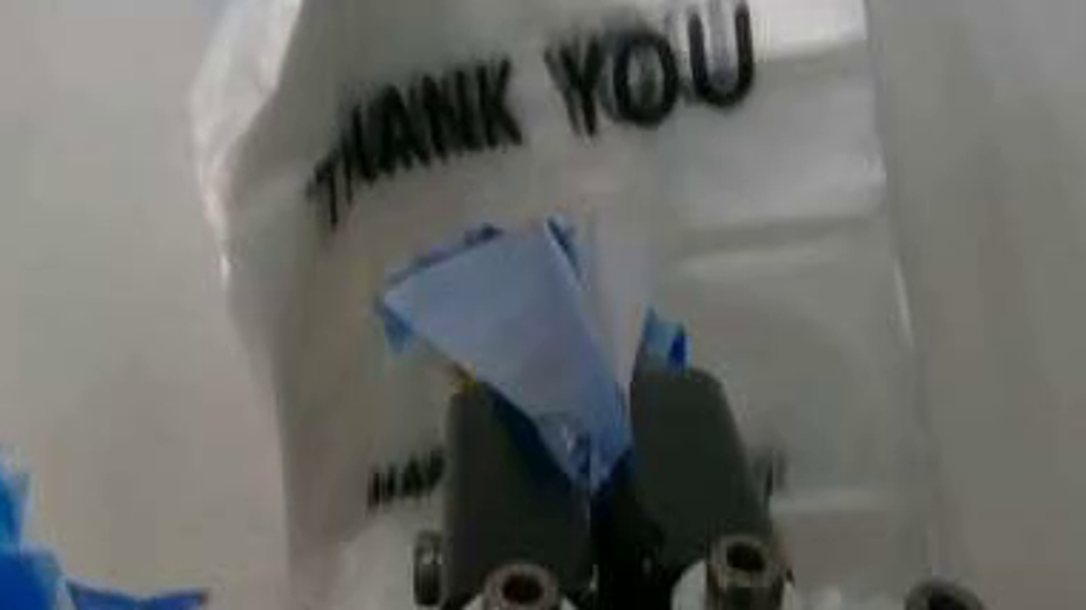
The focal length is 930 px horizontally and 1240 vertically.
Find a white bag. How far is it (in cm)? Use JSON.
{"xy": [631, 49], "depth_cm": 37.3}
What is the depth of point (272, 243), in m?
0.404
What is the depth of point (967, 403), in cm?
42.1
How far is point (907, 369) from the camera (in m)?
0.365
